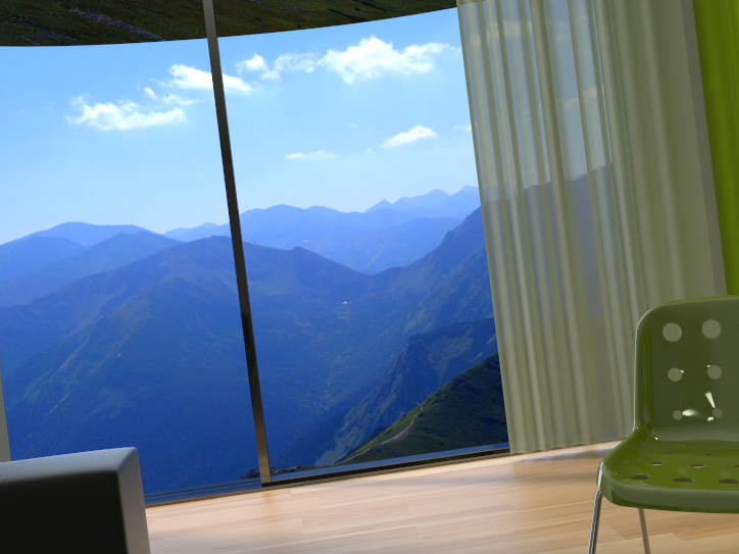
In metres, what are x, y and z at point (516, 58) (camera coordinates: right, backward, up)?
(0.65, -4.01, 0.97)

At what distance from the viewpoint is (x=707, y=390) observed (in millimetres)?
2229

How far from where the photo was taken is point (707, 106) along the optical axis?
4.20 m

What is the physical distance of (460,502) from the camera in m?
3.45

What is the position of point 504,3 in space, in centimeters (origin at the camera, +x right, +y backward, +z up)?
(60, -403, 122)

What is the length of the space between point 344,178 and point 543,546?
25.3ft

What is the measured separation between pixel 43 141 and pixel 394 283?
13.4 feet

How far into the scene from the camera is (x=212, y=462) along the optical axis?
33.1ft

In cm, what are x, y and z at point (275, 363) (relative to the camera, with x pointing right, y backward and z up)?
(-106, -1020, -98)

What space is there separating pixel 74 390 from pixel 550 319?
6952 millimetres

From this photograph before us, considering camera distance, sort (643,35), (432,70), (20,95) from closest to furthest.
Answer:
(643,35) → (20,95) → (432,70)

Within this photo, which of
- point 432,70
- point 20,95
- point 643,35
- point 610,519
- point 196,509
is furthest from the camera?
point 432,70

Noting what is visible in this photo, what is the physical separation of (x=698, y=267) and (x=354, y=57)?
682cm

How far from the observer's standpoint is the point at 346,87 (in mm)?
10242

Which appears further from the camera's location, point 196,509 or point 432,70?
point 432,70

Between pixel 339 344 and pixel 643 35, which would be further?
pixel 339 344

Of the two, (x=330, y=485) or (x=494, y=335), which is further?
(x=494, y=335)

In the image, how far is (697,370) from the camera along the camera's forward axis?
2.24m

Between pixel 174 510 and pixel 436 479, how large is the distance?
112 cm

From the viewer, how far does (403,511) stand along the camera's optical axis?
11.2ft

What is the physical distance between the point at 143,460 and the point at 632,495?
342 inches

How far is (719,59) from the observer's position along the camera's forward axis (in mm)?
4046

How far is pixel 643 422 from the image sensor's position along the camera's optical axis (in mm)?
2249
